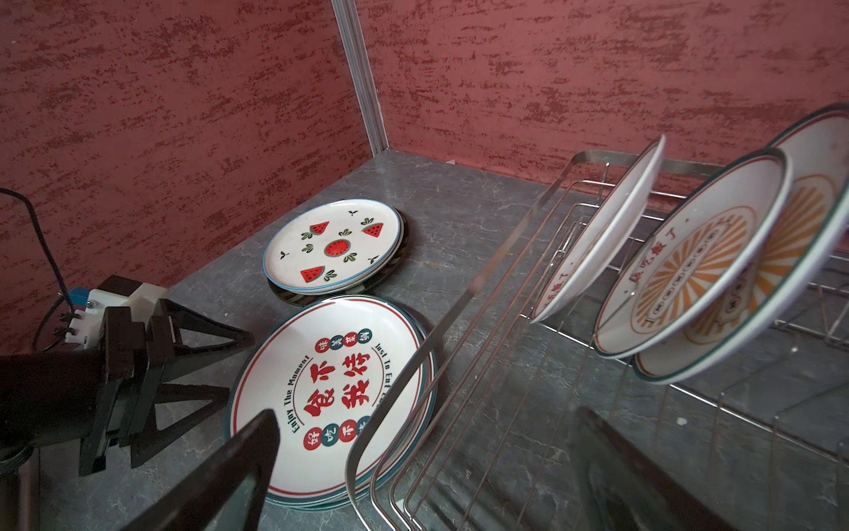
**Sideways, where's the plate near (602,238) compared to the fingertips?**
right: 12.0 centimeters

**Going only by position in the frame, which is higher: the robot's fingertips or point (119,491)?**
the robot's fingertips

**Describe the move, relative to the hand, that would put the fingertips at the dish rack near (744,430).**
right: 25.8 centimeters, down: 13.2 centimeters and forward: 8.8 centimeters

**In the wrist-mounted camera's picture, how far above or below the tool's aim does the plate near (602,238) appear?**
up: 1.2 centimeters

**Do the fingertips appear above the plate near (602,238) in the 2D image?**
no

